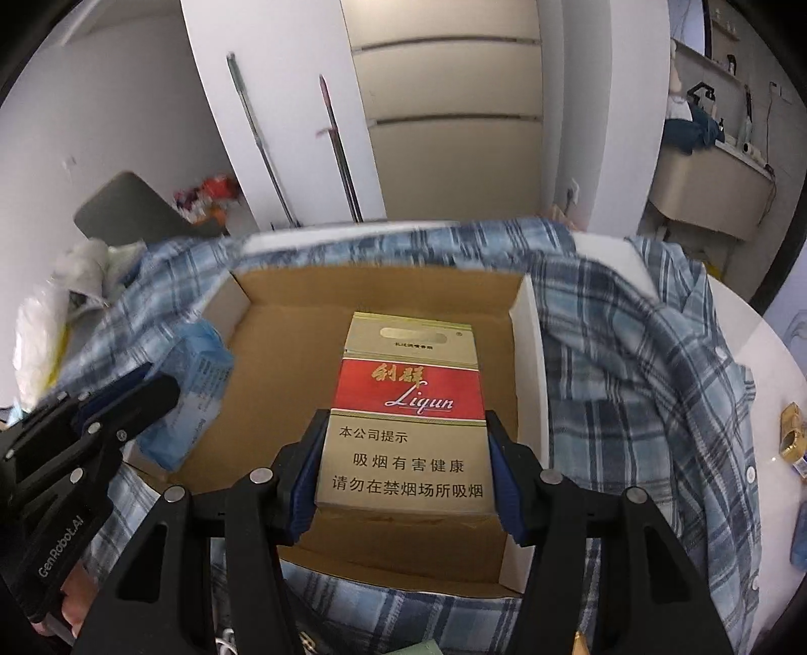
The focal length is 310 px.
What does the box seen at (407, 428) measure across?
[A] 54 mm
[B] 97 mm
Answer: [A] 54 mm
Could you figure out which of the box seen at (407, 428) and the blue plaid cloth is farther away?
[A] the box
[B] the blue plaid cloth
Answer: [B] the blue plaid cloth
